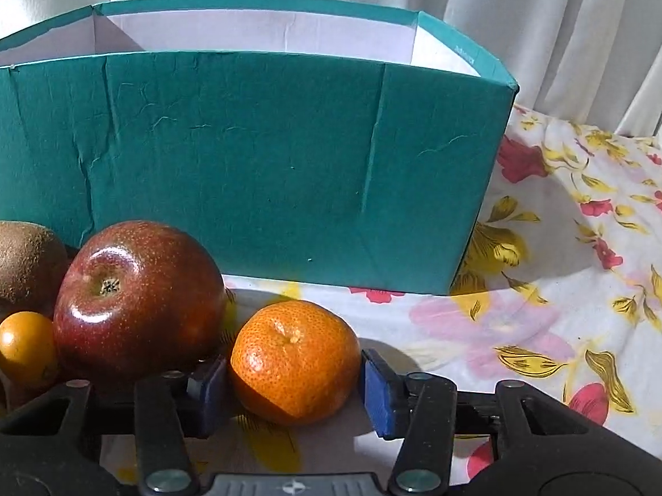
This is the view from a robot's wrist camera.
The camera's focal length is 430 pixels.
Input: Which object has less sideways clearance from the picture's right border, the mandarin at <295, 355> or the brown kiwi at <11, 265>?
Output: the mandarin
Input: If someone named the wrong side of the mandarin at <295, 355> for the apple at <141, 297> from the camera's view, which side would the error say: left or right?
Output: right
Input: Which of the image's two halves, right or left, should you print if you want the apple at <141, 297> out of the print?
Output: right
